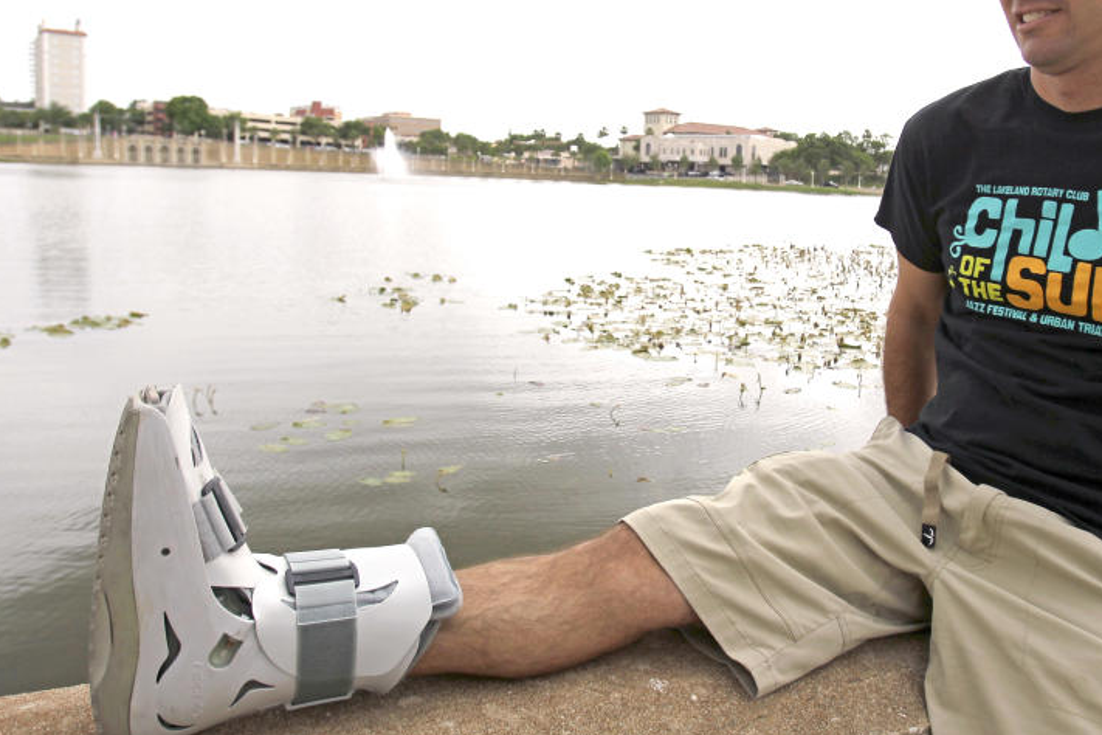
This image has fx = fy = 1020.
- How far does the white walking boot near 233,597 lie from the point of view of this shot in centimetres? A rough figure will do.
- 87 cm.
